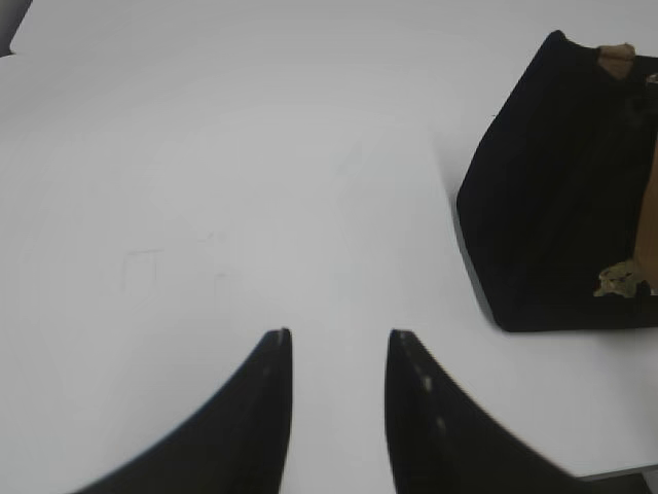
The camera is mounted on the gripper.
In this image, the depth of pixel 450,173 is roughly forty-one centimetres.
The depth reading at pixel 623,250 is twenty-eight centimetres.
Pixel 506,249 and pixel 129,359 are twenty-four centimetres apart.
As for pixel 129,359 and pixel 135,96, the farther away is pixel 135,96.
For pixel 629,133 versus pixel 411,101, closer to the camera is pixel 629,133.
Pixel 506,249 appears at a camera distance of thirty-one centimetres.
